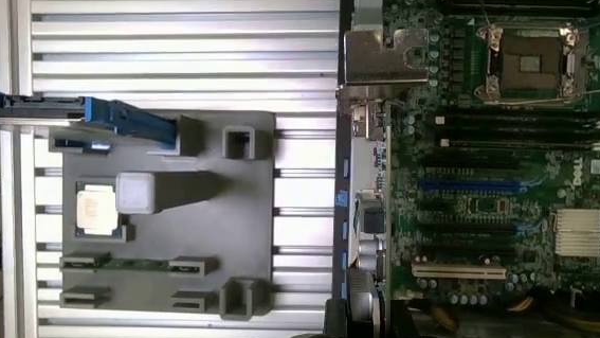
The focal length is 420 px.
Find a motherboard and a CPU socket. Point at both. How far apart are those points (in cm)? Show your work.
Motherboard: pixel (527, 162), depth ≈ 39.2 cm
CPU socket: pixel (533, 67), depth ≈ 38.6 cm
Difference across the image ≈ 8.9 cm
Depth difference = 39.2 - 38.6 = 0.6 cm
Straight-line distance = sqrt(difference across the image^2 + depth difference^2) = sqrt(8.9^2 + 0.6^2) = 8.9 cm
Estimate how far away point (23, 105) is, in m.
0.271
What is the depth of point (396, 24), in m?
0.393
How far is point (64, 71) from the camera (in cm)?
43.3
